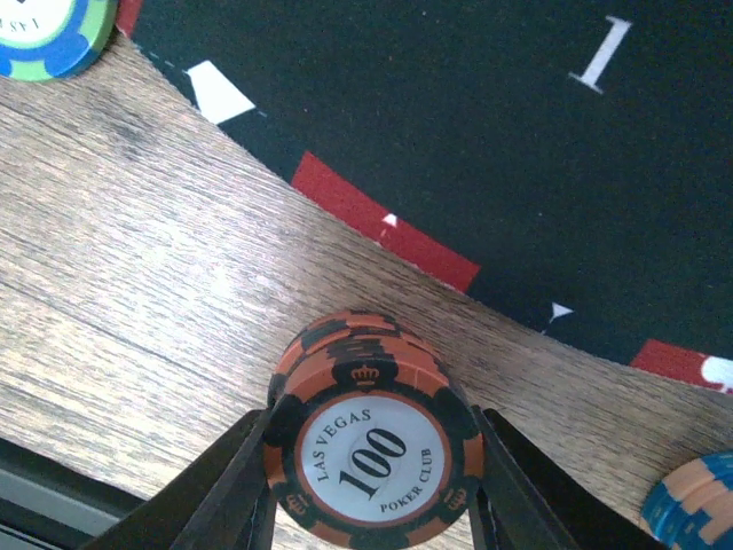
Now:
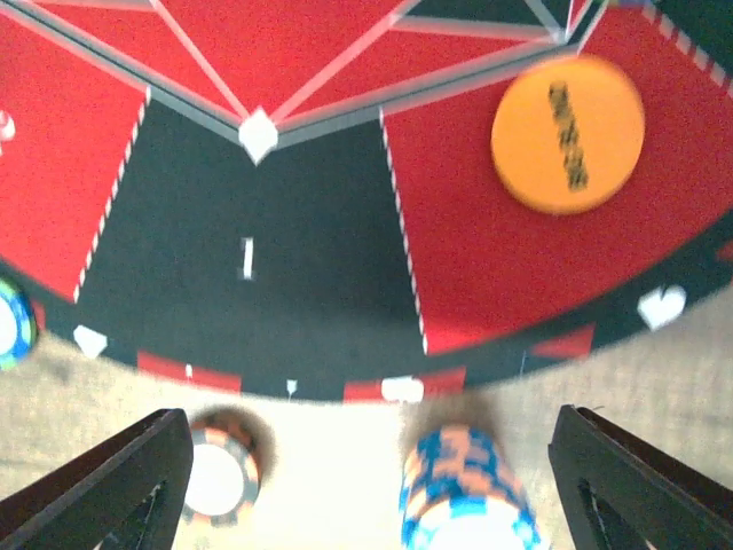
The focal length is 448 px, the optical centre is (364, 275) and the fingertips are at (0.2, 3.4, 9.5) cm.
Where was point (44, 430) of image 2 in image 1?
[54, 235]
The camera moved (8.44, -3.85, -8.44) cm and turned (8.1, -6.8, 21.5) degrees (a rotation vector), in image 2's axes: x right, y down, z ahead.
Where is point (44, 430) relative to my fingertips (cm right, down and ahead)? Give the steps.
In image 1: (54, 235)
Lens distortion: small
Without the rotation = (54, 235) rotated by (-8.1, 6.8, -21.5) degrees = (140, 398)
Parallax in x = 140 − 44 = 96 px
Pixels from centre = 140 − 364 = -224 px
Depth = (focal length × move right − pixels from centre × move ahead) ÷ parallax = (448 × 8.44 − (-224) × (-8.44)) ÷ 96 = (3781.12 − 1890.56) ÷ 96 = 1890.56 ÷ 96 = 19.7 cm
Right of the camera ≈ -14.3 cm
Down from the camera ≈ 6.9 cm
From the fingertips = (right, down, depth) − fingertips = (-14.3, 6.9, 19.7) − (0.2, 3.4, 9.5) = (-14.5, 3.5, 10.2) cm
Between the fingers? no
